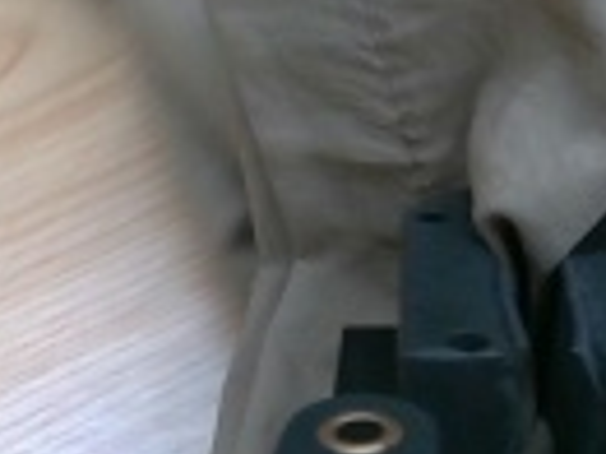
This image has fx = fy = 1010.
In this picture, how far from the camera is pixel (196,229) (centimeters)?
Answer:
17 centimeters
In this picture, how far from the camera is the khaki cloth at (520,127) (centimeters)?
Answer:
11 centimeters
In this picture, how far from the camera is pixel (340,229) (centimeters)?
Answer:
14 centimeters
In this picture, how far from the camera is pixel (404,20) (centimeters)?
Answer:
12 centimeters
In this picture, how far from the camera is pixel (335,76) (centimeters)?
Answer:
13 centimeters
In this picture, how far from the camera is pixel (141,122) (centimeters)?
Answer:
18 centimeters
